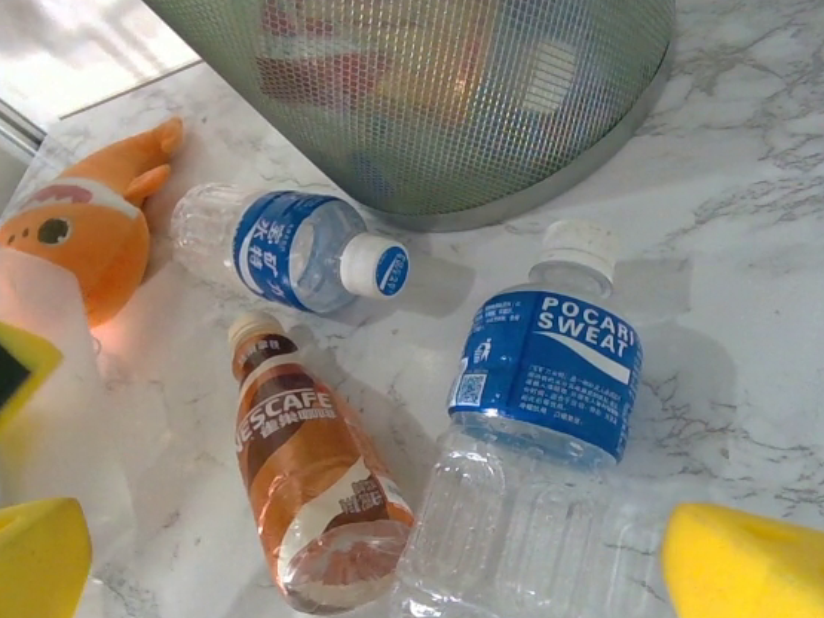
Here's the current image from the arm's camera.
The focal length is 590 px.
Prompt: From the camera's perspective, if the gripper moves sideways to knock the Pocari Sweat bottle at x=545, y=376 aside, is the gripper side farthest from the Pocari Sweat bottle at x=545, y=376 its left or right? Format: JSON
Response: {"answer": "left"}

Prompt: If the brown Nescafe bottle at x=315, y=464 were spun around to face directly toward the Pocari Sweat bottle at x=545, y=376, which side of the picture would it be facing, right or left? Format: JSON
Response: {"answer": "right"}

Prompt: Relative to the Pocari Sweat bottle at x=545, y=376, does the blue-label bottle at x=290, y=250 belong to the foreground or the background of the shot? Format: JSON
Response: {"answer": "the background"}

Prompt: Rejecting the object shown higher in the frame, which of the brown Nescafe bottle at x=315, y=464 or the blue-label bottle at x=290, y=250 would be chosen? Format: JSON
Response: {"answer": "the brown Nescafe bottle"}

